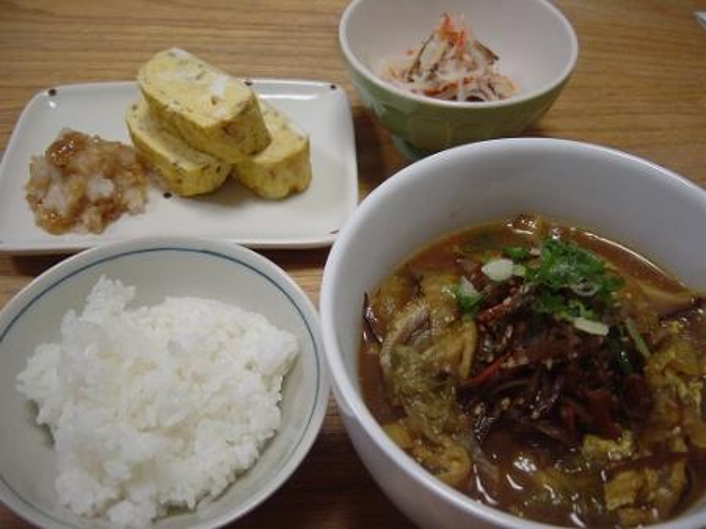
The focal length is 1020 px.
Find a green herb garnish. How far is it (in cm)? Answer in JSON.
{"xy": [571, 281], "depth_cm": 34.4}
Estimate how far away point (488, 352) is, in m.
0.348
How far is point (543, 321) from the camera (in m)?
0.344
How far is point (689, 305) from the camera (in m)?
0.366
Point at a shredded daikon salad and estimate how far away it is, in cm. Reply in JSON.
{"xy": [449, 66], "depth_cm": 49.7}
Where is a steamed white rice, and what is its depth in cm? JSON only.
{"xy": [156, 401], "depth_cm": 36.3}
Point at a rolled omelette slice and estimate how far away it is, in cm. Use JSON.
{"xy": [204, 105], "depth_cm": 46.7}
